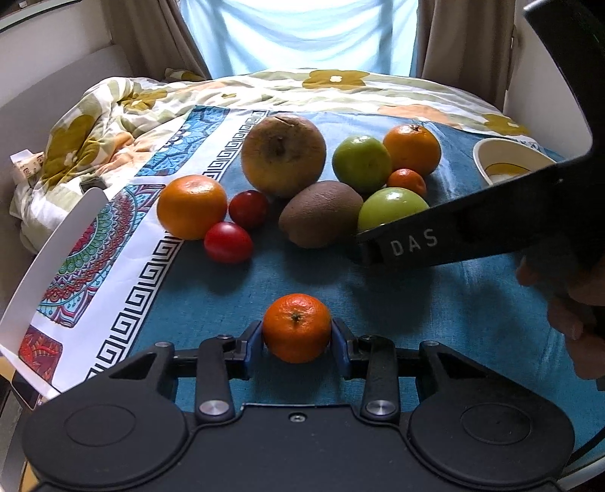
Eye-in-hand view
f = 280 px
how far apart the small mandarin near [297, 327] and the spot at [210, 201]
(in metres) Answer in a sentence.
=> A straight line from the small mandarin near [297, 327] to the spot at [210, 201] would be 0.127 m long.
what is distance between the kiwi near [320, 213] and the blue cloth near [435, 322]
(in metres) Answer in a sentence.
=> The blue cloth near [435, 322] lies at a distance from the kiwi near [320, 213] of about 0.106 m.
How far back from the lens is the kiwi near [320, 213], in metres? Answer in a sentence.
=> The depth of the kiwi near [320, 213] is 0.190 m.
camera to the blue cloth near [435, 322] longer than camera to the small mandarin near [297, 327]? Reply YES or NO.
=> YES
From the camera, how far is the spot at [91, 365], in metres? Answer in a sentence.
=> The range from the camera to the spot at [91, 365] is 0.153 m.
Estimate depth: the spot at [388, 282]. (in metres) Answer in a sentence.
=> The range from the camera to the spot at [388, 282] is 0.187 m.
